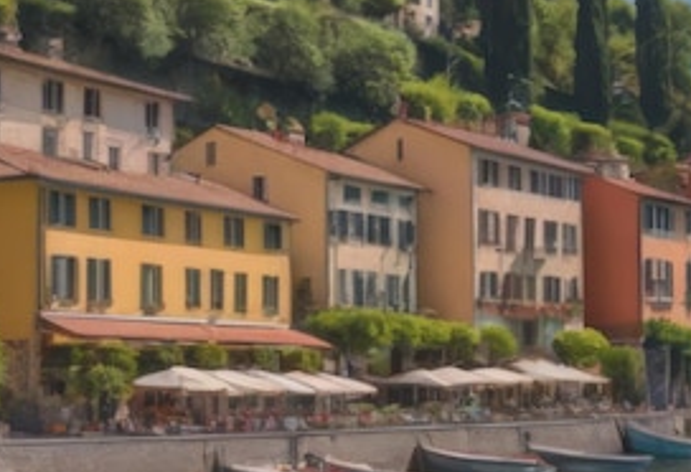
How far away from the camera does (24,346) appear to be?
5487 centimetres

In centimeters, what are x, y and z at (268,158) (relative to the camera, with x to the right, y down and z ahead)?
(-332, -333, 7506)

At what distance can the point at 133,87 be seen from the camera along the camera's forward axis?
69.6 m

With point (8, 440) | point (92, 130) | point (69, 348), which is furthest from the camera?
point (92, 130)

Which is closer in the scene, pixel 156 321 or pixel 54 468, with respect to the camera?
pixel 54 468

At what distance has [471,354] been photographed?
7760cm

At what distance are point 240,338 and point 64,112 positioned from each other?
11.3 m

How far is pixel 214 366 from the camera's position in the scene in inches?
2348

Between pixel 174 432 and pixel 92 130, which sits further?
pixel 92 130

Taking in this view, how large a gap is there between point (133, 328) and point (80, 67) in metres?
19.8

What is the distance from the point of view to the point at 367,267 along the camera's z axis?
250 ft

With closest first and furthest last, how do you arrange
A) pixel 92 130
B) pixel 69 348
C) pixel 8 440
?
pixel 8 440, pixel 69 348, pixel 92 130

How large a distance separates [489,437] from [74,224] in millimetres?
19003

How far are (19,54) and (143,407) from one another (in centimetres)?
1488

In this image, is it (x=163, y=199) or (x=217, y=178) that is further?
(x=217, y=178)

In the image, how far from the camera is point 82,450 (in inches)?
1854

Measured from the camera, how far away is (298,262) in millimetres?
73980

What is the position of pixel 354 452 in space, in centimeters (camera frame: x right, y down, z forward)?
(29, 723, 5842)

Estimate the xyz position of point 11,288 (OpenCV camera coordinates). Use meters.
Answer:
(-10.67, 1.67, 55.20)

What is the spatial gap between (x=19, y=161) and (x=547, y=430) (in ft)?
83.2

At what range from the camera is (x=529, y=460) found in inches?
2568

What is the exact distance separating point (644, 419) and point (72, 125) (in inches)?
1152

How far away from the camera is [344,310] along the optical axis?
71716 mm
